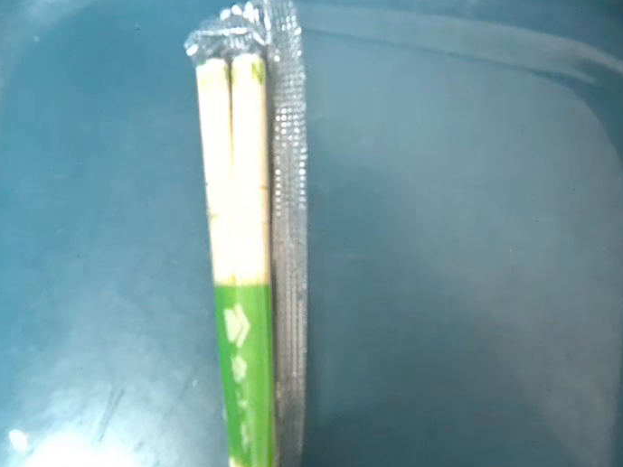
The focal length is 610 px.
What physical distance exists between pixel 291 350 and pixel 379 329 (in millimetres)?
14

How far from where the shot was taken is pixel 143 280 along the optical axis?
0.102m

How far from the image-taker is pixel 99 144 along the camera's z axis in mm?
100

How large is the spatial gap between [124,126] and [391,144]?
0.146 feet

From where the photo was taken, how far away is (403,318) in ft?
0.324

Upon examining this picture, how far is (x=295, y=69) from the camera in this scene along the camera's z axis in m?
0.098

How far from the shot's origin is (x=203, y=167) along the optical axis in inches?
3.89

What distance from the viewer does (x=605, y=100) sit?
0.097m

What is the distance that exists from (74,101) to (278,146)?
3.5cm

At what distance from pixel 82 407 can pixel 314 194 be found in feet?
0.173

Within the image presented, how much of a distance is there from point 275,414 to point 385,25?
2.40 inches

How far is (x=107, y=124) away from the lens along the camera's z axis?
10.0 cm

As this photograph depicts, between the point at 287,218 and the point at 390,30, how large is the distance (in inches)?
1.29

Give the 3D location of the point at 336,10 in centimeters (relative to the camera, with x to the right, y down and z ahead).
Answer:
(0.4, -3.4, 9.7)

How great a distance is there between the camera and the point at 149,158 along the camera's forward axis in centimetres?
10.0

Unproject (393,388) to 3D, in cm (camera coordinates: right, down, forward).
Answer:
(1.3, 2.3, 9.9)

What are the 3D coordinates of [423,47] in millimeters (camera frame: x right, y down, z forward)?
(18, -28, 97)

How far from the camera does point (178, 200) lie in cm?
10.0
